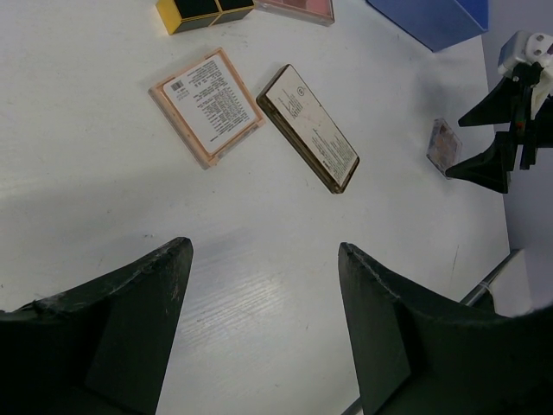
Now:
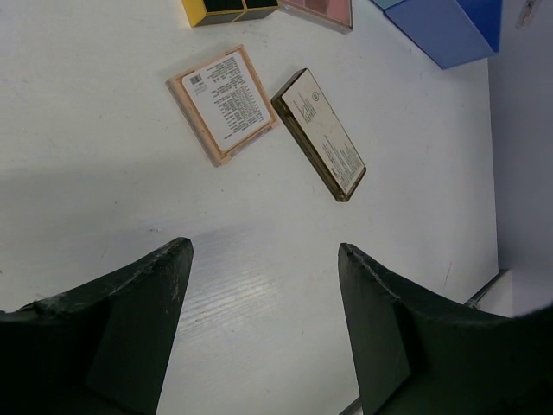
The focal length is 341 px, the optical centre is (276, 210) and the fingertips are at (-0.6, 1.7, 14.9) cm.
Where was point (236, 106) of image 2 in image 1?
[220, 108]
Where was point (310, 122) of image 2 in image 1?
[297, 117]
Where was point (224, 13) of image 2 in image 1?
[200, 18]
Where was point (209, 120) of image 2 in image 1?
[194, 124]
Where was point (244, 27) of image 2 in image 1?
[223, 29]
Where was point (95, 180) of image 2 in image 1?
[86, 192]
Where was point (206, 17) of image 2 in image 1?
[183, 24]
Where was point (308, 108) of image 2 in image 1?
[293, 103]
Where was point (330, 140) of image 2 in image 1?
[319, 133]
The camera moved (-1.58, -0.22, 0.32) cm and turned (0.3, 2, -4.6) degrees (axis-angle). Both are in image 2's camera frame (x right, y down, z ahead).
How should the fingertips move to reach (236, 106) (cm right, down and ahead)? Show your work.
Same point in image 1: (220, 108)
Lens distortion: small
Corrected for the turn = (220, 108) rotated by (-0.3, -2, 4.6) degrees = (216, 105)
Disparity in x = 216 - 236 = -20 px
Pixels from centre = 216 - 276 = -60 px
Depth = (focal length * move right - pixels from centre * move ahead) / disparity = (341 * (-1.58) - (-60) * 0.32) / (-20) = (-538.78 - (-19.2)) / (-20) = -519.58 / (-20) = 26.0 cm
Right of the camera = (x - centre x) * depth / focal length = (236 - 276) * 26.0 / 341 = -3.0 cm
Down from the camera = (y - centre y) * depth / focal length = (106 - 210) * 26.0 / 341 = -7.9 cm
Offset = (right, down, depth) - fingertips = (-3.0, -7.9, 26.0) - (-0.6, 1.7, 14.9) = (-2.4, -9.6, 11.1) cm
Between the fingers? no
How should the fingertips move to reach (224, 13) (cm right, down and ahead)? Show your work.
Same point in image 1: (200, 18)
Lens distortion: small
Corrected for the turn = (200, 18) rotated by (-0.3, -2, 4.6) degrees = (203, 13)
Disparity in x = 203 - 224 = -21 px
Pixels from centre = 203 - 276 = -73 px
Depth = (focal length * move right - pixels from centre * move ahead) / disparity = (341 * (-1.58) - (-73) * 0.32) / (-21) = (-538.78 - (-23.36)) / (-21) = -515.42 / (-21) = 24.5 cm
Right of the camera ~ -3.8 cm
Down from the camera ~ -14.3 cm
Offset = (right, down, depth) - fingertips = (-3.8, -14.3, 24.5) - (-0.6, 1.7, 14.9) = (-3.2, -16.0, 9.6) cm
Between the fingers? no
